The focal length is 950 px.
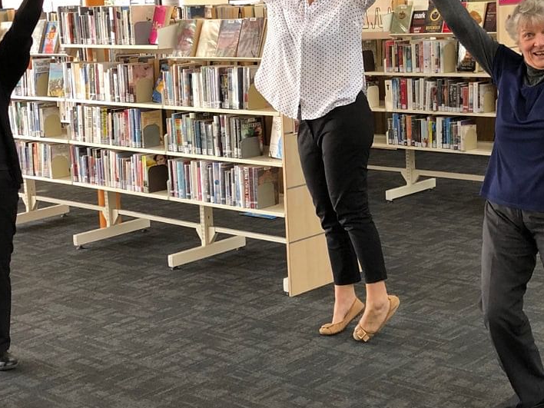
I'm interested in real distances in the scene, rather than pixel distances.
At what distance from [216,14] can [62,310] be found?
337 cm

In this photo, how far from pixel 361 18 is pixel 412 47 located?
3982 mm

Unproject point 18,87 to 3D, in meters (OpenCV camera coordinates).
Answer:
(-2.01, -0.93, 7.55)

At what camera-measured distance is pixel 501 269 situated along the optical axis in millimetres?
3291

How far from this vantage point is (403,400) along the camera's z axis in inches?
154

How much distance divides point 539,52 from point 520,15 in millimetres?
139

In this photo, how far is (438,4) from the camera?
11.0ft

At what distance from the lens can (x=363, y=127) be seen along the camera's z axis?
425 centimetres

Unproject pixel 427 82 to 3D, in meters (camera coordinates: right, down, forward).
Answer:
(1.34, -1.04, 8.12)

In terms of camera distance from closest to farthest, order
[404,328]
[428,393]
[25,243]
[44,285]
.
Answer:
[428,393], [404,328], [44,285], [25,243]

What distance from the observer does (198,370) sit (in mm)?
4400

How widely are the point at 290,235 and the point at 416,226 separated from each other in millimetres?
1883

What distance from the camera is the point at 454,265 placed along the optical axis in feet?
19.7

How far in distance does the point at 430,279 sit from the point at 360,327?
117cm

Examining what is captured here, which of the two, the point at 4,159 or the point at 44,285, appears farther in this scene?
the point at 44,285

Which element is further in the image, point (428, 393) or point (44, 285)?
point (44, 285)

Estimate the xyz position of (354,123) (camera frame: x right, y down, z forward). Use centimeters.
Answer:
(37, -36, 422)

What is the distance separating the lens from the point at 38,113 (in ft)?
24.0

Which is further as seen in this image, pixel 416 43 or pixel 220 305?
pixel 416 43

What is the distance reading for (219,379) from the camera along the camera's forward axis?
4278mm

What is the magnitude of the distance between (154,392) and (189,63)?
2.89 m

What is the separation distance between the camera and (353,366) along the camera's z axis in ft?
14.2

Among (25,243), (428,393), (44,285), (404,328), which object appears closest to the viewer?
(428,393)
